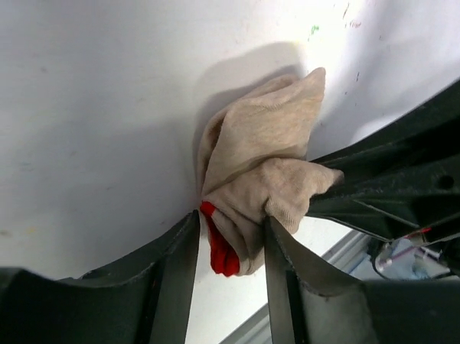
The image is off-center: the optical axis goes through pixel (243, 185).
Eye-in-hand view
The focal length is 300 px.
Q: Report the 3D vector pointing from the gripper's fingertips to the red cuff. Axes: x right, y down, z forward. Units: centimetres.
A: (-0.3, 2.0, -0.1)
